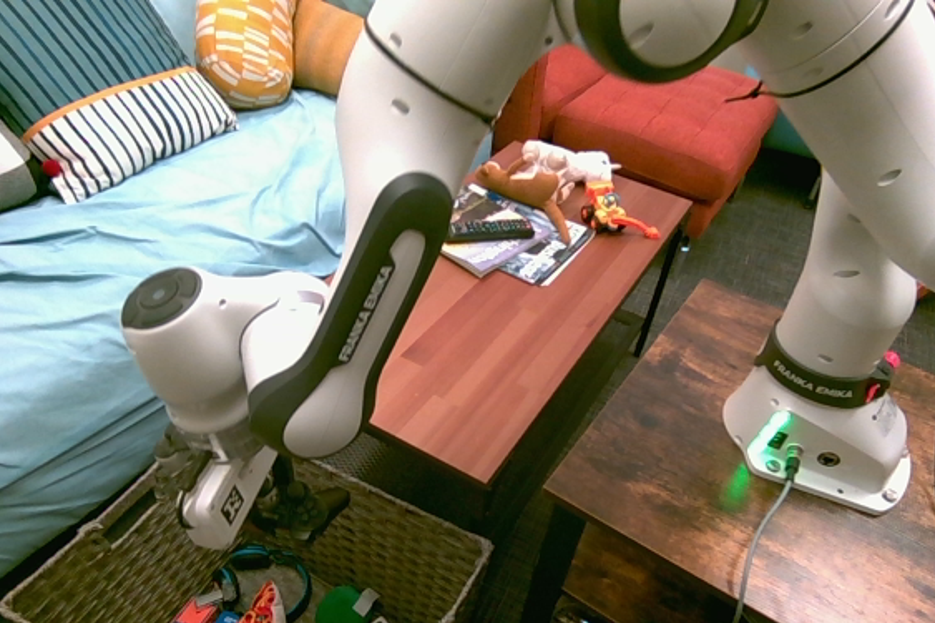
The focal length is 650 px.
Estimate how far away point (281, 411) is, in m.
0.501
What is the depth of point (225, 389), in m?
0.568
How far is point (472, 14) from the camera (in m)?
0.406
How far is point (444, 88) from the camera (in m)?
0.428
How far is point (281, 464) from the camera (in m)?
0.753
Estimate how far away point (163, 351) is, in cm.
51.8
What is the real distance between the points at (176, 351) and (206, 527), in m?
0.188
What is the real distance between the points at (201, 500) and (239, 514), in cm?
6.2
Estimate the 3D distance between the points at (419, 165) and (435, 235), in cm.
4.8
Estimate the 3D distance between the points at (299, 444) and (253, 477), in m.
0.191
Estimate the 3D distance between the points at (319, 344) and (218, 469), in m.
0.223
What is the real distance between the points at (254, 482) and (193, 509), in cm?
8.4
